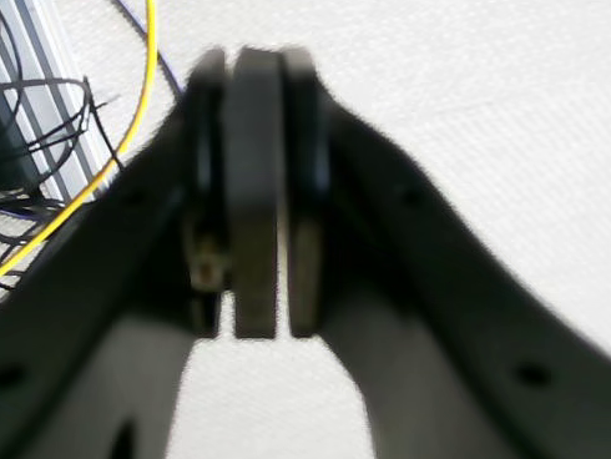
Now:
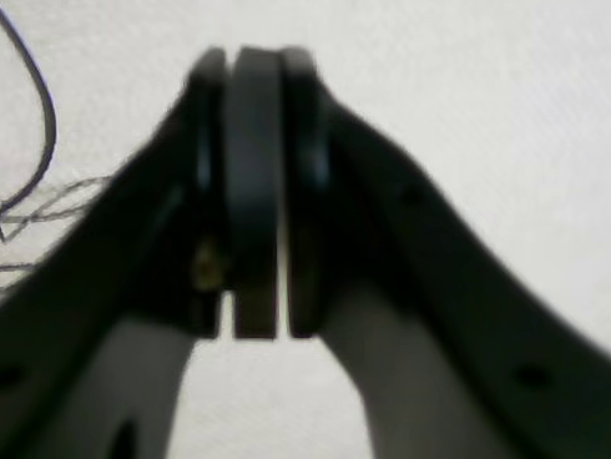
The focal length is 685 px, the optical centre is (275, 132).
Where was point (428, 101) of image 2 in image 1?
[560, 102]
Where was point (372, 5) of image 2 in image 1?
[512, 11]
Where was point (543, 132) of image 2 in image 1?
out of view
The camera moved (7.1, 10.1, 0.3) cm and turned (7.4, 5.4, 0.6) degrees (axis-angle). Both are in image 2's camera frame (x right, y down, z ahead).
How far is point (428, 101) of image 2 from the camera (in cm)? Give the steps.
Match in image 1: (560, 102)
Lens distortion: small
Corrected for the turn = (560, 102) rotated by (-7.4, -5.4, -0.6) degrees = (488, 188)
Parallax in y = 188 - 101 = 87 px
Pixels from centre = 188 - 132 = 56 px
Depth = (focal length * move down - pixels from centre * move ahead) / parallax = (685 * 10.1 - 56 * 0.3) / 87 = (6918.5 - 16.8) / 87 = 6901.7 / 87 = 79.3 cm
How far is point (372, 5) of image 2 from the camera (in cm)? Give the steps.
Match in image 1: (512, 11)
Lens distortion: small
Corrected for the turn = (512, 11) rotated by (-7.4, -5.4, -0.6) degrees = (438, 101)
Parallax in y = 101 - 5 = 96 px
Pixels from centre = 101 - 132 = -31 px
Depth = (focal length * move down - pixels from centre * move ahead) / parallax = (685 * 10.1 - (-31) * 0.3) / 96 = (6918.5 - (-9.3)) / 96 = 6927.8 / 96 = 72.2 cm
